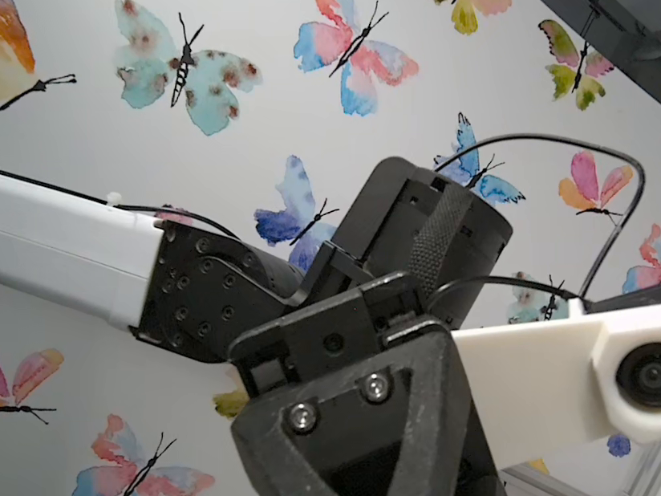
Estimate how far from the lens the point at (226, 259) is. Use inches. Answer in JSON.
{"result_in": 10.1}

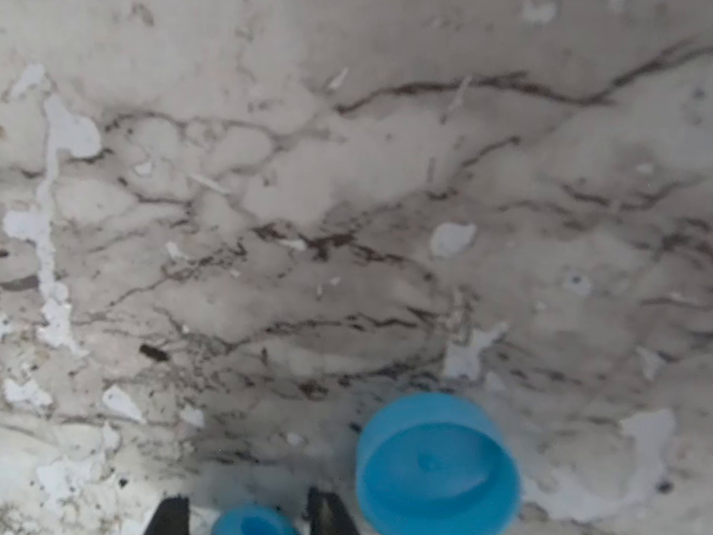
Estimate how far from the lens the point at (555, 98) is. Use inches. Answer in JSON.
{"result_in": 3.1}

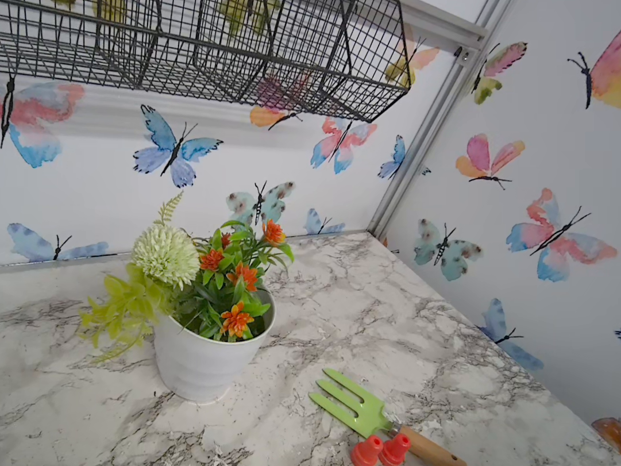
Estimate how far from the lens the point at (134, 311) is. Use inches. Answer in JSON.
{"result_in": 11.4}

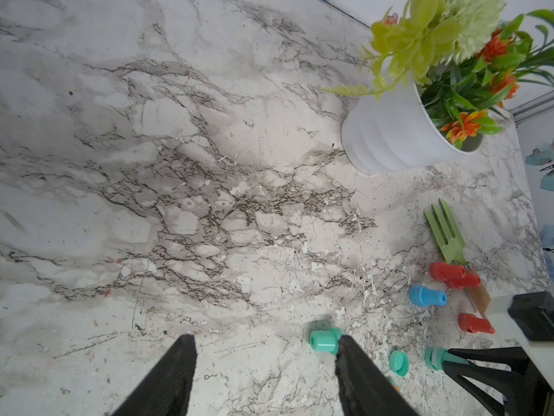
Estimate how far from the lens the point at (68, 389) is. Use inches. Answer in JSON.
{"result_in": 6.1}

